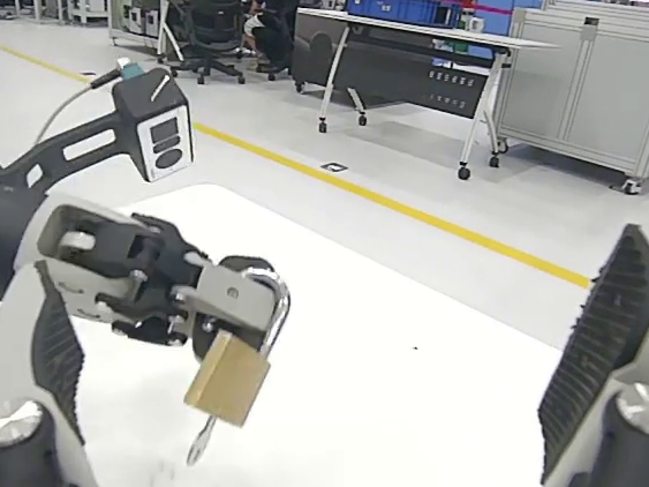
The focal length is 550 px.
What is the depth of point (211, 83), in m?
5.092
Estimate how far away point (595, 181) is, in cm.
319.7
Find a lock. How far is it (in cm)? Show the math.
Pixel: (226, 386)
Edges: (210, 416), (246, 344)
Size in pixels = sqrt((246 - 210)^2 + (416 - 344)^2) = 80 px
Physical size: about 3.6 cm
Distance = focal length * physical size / size in pixels = 550 * 3.6 / 80 = 24.8 cm
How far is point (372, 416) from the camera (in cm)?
40.8
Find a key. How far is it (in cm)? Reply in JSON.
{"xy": [202, 444], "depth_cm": 35.4}
